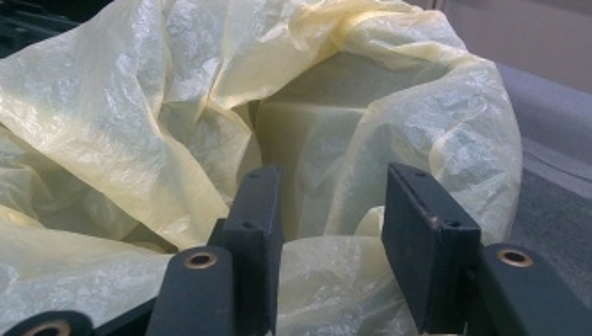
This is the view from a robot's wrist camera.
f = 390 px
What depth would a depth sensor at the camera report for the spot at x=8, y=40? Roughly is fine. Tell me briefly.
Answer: Its depth is about 24 cm.
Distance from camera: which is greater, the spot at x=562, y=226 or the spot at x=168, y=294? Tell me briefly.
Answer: The spot at x=562, y=226 is more distant.
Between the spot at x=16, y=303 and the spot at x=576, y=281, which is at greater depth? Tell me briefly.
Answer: The spot at x=576, y=281 is farther.
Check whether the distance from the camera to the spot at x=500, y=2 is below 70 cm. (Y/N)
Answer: N.
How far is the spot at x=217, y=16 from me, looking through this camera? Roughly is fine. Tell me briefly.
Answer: Looks like 20 cm.
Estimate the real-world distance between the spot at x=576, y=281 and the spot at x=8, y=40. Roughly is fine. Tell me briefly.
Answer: Estimated: 138 cm.
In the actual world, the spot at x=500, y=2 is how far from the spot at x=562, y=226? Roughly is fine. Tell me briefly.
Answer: Straight line: 79 cm.
